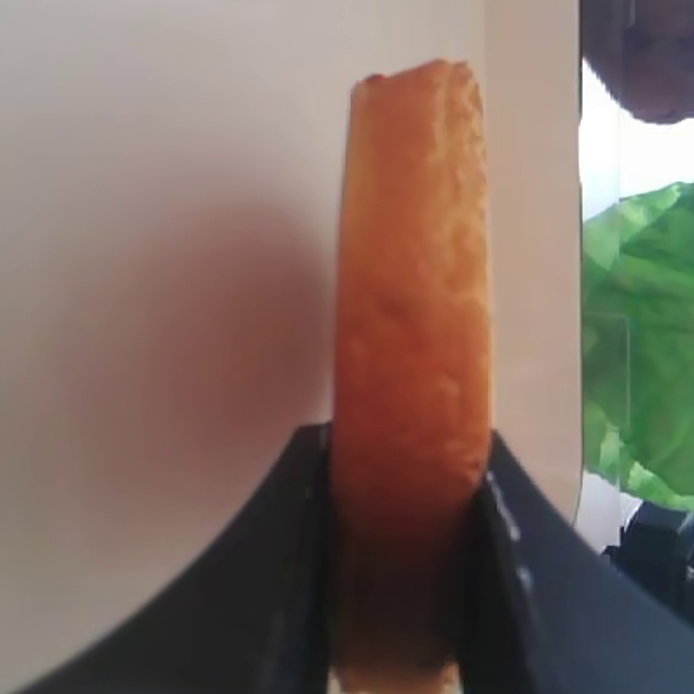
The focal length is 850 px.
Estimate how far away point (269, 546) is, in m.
0.085
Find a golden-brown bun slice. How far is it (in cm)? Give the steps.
Position in the image: (410, 443)
Edge pixels: (335, 376), (488, 380)
Span in the image = √((488 − 335)² + (380 − 376)²) = 153 px
Real span ≈ 1.7 cm
Distance = focal length × real span ÷ span in the image = 850 × 1.7 ÷ 153 = 9.4 cm
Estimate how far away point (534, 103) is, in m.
0.229
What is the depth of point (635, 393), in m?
0.285
